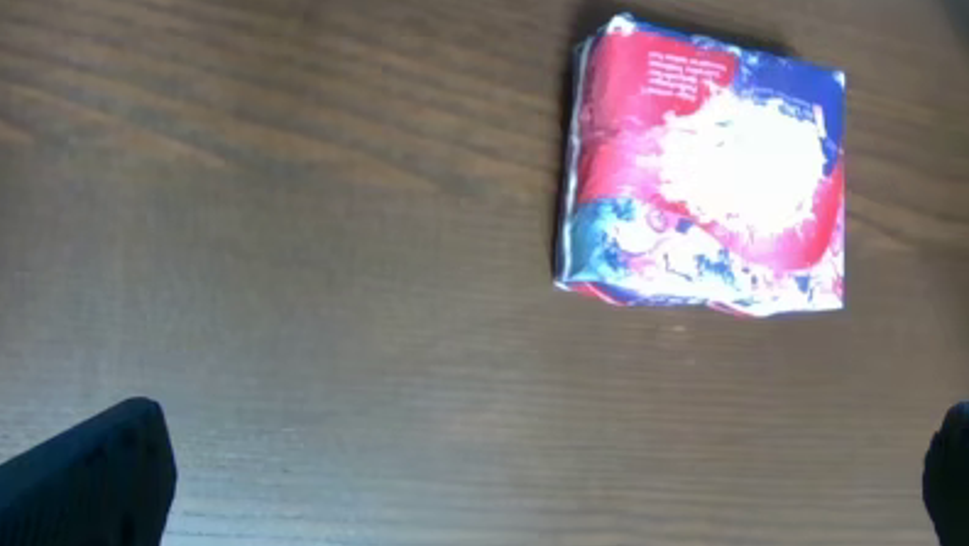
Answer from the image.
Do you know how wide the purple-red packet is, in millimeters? 128
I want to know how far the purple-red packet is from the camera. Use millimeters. 345
